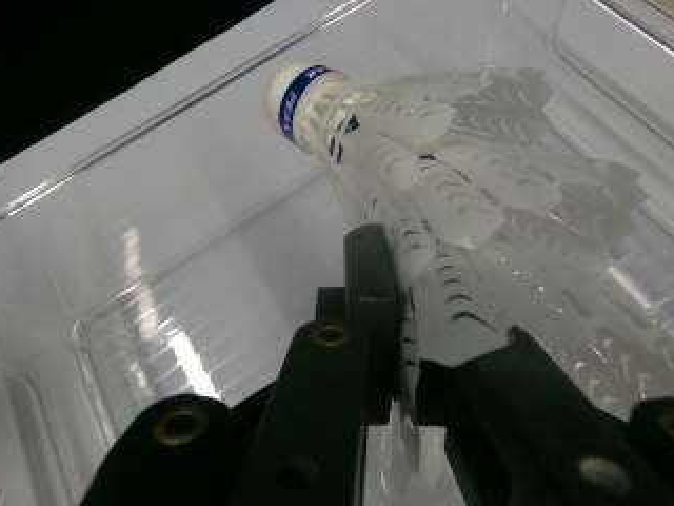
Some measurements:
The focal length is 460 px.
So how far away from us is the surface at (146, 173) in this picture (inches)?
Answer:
about 10.2 in
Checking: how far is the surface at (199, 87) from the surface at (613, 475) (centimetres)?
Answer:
about 28.5 cm
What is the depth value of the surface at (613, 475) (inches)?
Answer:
about 1.8 in
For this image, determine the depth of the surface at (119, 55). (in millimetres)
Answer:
about 302 mm
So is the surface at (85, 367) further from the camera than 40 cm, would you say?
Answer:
no
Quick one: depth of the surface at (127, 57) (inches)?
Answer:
about 11.9 in
